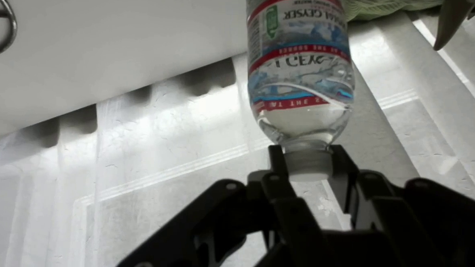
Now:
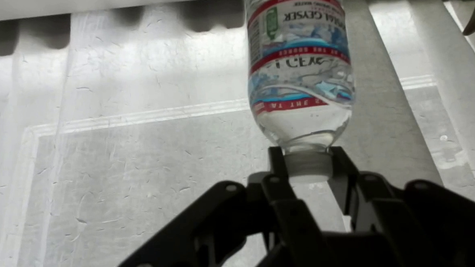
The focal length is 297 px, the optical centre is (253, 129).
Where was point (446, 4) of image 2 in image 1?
[415, 23]
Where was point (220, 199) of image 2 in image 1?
on the gripper
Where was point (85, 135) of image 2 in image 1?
[116, 204]
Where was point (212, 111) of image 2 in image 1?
[216, 164]
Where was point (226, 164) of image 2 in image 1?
hidden
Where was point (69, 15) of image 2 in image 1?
[94, 105]
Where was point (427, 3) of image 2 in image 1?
[398, 26]
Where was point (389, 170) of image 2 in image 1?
hidden
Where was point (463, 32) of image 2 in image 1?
[434, 48]
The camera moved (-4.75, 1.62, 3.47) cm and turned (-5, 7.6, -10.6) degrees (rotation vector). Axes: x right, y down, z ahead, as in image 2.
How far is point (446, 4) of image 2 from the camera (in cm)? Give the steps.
Match in image 1: (415, 23)
Lens distortion: small
Without the rotation = (415, 23) rotated by (5, -7.6, 10.6) degrees = (389, 28)
Disparity in x = 389 - 446 = -57 px
Pixels from centre = 389 - 253 = 136 px
Depth = (focal length * move right - pixels from centre * move ahead) / disparity = (297 * (-4.75) - 136 * 3.47) / (-57) = (-1410.75 - 471.92) / (-57) = -1882.67 / (-57) = 33.0 cm
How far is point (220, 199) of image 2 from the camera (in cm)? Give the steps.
Match in image 1: it moves with the camera, so can't triangulate
Estimated depth ~ 11.0 cm
